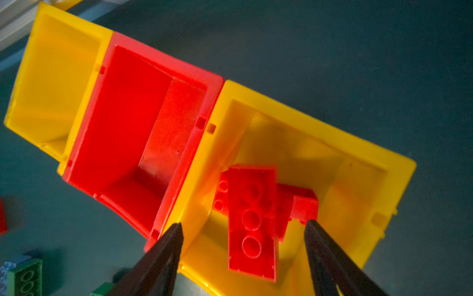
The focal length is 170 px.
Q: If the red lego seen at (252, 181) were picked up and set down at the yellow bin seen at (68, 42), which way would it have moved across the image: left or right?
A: left
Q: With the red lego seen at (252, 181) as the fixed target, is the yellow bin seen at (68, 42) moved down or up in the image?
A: down
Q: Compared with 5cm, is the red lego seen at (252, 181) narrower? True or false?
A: True.
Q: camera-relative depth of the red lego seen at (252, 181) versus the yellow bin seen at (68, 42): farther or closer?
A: closer
